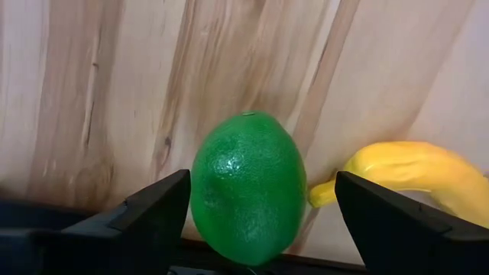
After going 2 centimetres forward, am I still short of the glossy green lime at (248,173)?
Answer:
No
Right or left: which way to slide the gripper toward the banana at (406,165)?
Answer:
right
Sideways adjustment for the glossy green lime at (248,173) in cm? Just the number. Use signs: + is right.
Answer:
-1
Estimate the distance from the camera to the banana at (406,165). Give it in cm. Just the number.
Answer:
16
